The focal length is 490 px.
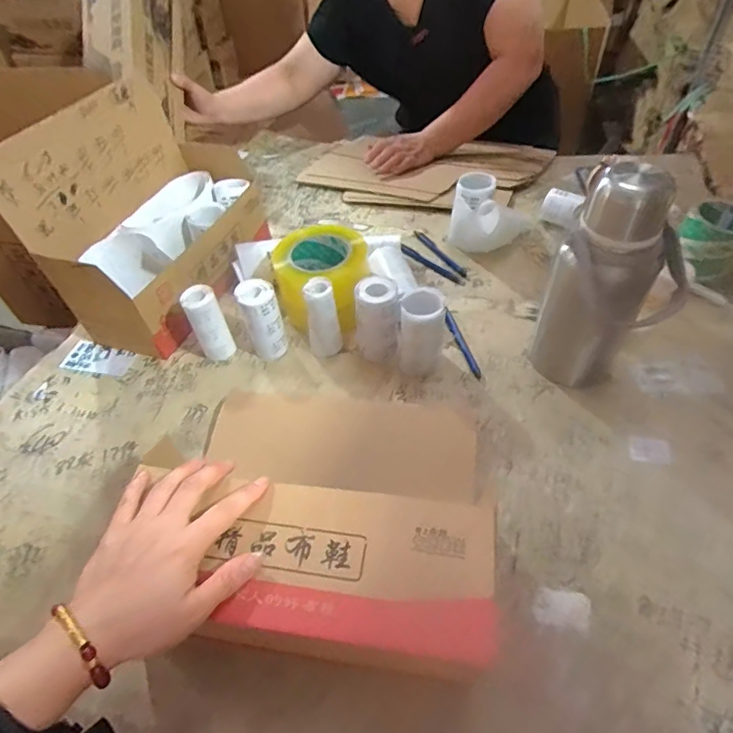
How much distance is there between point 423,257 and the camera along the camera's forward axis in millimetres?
765

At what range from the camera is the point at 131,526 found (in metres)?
0.361

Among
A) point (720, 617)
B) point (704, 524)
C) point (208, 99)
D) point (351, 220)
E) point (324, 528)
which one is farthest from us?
point (208, 99)

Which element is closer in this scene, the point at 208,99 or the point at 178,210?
the point at 178,210

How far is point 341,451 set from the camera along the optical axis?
1.858ft

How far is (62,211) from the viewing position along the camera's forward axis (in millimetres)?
622

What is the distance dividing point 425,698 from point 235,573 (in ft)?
0.697

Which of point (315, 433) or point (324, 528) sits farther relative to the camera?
point (315, 433)

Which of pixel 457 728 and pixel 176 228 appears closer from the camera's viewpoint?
pixel 457 728

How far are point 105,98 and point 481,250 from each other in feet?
1.874

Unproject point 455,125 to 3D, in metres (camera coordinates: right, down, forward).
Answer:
(0.183, -0.499, 1.013)

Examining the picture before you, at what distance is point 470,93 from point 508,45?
4.81 inches

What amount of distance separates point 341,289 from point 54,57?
3.485 ft

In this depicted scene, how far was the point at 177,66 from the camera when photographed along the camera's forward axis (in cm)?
100.5

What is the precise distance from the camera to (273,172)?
106.2 centimetres

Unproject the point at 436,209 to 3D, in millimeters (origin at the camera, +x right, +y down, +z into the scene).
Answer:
(124, -276, 863)

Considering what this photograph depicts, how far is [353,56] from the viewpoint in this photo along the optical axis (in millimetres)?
1116

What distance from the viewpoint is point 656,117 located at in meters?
2.009

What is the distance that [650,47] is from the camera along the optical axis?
80.12 inches

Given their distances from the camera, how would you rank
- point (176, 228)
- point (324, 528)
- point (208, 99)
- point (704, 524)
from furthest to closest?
point (208, 99) > point (176, 228) > point (704, 524) > point (324, 528)

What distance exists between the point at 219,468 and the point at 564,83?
6.964ft

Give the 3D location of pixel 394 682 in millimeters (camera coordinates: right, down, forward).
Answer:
(25, 275, 427)

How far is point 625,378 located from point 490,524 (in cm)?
34.4
